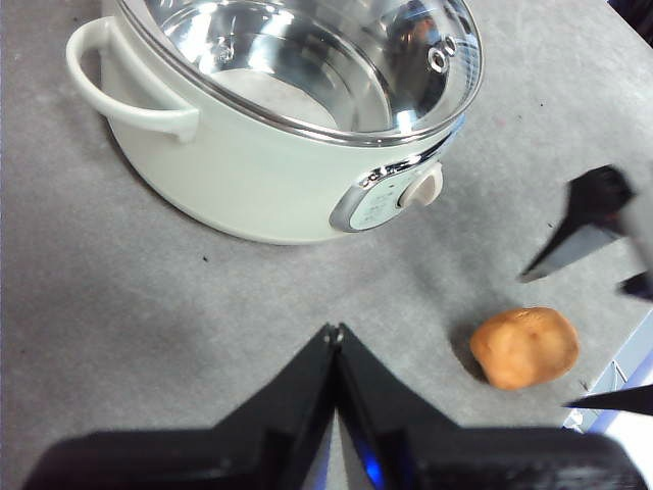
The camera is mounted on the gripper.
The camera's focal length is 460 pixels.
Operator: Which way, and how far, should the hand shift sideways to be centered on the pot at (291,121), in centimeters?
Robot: left: 2.3
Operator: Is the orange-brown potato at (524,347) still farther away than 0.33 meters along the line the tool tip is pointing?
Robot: No
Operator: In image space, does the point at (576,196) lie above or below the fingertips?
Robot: Above
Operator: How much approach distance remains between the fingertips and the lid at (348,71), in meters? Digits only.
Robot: 0.344
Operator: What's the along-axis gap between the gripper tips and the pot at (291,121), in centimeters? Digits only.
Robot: 13.7
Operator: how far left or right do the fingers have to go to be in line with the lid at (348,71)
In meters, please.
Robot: right: 0.012
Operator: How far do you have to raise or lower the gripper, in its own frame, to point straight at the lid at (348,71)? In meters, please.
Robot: up: 0.071
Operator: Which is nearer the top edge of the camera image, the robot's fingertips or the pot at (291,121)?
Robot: The pot at (291,121)
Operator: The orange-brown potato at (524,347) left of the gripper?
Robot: No
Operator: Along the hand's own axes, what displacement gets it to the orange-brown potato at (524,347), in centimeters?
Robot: right: 14.0 / down: 12.1 / forward: 19.2
